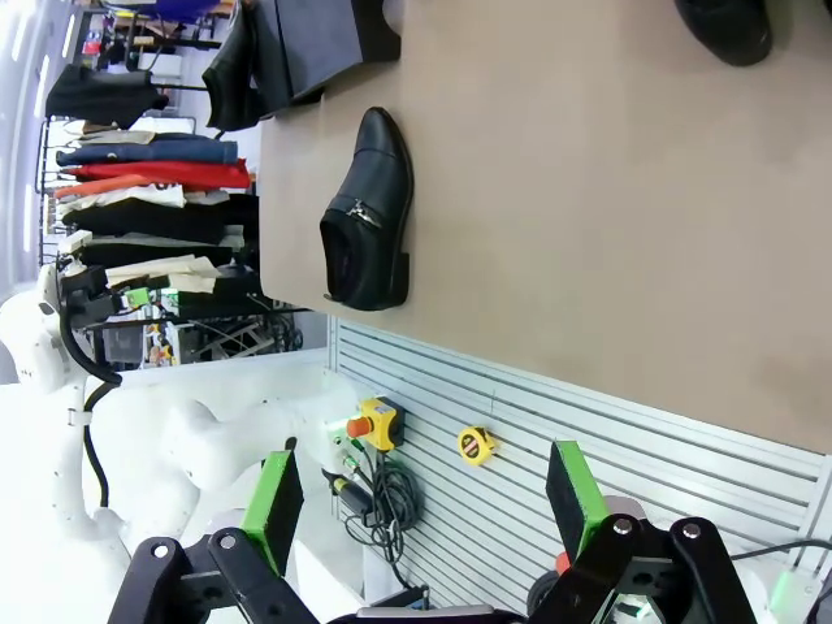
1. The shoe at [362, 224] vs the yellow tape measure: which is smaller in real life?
The yellow tape measure
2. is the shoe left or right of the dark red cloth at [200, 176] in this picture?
Right
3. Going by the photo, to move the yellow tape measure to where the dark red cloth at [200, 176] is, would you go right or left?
Left
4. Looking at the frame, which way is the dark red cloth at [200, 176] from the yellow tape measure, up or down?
Up
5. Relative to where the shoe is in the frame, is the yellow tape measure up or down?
Down
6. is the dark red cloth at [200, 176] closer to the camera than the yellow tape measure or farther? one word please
Farther
